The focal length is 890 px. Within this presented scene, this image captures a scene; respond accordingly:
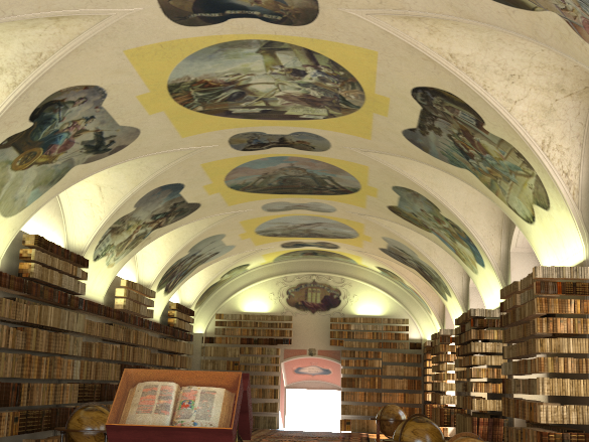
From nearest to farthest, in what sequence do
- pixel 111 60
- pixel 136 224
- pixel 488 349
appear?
1. pixel 111 60
2. pixel 488 349
3. pixel 136 224

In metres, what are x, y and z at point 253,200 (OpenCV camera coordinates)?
(-1.28, -0.63, 27.57)

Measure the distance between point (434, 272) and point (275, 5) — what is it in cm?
1886

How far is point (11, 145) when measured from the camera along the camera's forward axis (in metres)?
16.0

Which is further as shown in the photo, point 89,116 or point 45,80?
point 89,116

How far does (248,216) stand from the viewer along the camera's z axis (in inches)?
1173

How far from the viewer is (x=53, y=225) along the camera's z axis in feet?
72.1

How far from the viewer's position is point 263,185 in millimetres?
25745

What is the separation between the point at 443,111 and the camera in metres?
15.9

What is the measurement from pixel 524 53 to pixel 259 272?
92.1 ft

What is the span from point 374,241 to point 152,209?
10598 millimetres

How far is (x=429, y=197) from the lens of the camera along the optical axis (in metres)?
22.3

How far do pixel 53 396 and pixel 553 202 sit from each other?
11938 mm

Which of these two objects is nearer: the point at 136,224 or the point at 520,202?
the point at 520,202

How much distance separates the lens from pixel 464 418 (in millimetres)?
23183

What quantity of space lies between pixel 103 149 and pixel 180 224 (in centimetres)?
882

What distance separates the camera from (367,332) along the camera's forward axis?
38886 mm

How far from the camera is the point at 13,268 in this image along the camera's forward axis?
63.8 feet

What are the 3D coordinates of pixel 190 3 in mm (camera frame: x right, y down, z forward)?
(-1574, -3301, 13408)

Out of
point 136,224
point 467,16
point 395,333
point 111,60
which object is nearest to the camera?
point 467,16

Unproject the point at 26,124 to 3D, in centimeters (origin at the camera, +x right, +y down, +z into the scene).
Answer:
(-476, -172, 1576)

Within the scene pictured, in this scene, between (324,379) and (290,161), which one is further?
(324,379)

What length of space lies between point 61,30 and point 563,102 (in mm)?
7878
